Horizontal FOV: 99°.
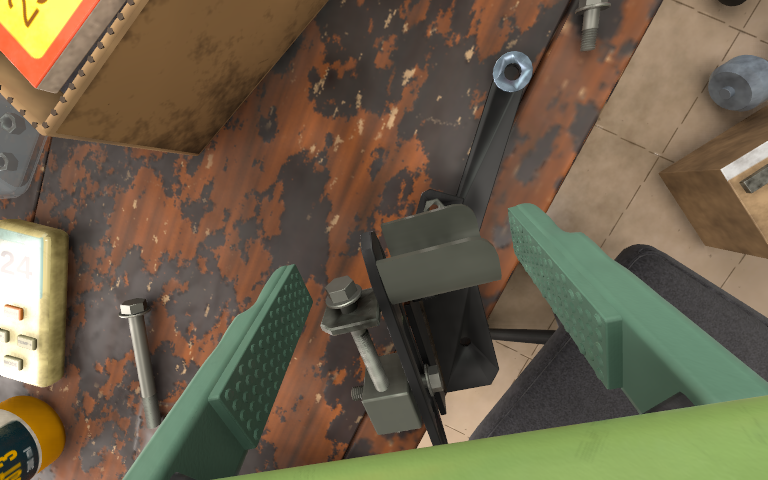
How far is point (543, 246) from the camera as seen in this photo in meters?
0.100

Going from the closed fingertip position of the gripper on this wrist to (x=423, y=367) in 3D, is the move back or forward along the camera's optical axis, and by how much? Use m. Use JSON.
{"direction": "forward", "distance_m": 0.049}

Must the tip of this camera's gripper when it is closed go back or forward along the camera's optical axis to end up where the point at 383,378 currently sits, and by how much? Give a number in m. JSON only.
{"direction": "forward", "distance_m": 0.021}

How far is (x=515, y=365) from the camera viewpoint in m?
1.006

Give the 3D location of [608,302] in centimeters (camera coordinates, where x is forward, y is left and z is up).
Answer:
(7.3, -5.0, -1.4)

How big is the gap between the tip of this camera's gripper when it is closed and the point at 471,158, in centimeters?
9.8

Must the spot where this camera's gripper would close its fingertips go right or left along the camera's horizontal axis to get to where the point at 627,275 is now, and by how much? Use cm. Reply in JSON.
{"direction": "right", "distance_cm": 5.0}

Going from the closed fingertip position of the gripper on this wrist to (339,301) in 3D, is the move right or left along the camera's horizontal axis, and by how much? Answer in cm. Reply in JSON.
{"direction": "left", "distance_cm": 2.7}

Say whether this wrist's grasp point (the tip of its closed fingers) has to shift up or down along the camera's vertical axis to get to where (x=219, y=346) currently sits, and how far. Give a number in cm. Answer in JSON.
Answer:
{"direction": "down", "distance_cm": 2.6}

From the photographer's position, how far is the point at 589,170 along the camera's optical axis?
89.4cm

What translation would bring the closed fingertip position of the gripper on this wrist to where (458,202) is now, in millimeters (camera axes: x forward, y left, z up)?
(55, -37, 30)

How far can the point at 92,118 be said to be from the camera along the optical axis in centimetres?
14.9

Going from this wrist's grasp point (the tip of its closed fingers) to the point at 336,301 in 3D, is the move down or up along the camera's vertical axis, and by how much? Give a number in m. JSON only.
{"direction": "down", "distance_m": 0.019}

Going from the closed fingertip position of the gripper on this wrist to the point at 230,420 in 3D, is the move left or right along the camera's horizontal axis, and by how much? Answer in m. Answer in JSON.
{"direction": "left", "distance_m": 0.049}

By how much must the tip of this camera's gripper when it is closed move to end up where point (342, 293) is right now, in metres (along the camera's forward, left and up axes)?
(-0.005, 0.026, -0.016)

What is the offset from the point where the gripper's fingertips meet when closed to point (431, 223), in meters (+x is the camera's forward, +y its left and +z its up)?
(0.028, -0.017, 0.016)

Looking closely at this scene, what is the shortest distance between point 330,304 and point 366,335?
0.026 metres

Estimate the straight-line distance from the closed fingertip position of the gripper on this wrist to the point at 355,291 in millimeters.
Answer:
26

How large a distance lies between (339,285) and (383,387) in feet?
0.208
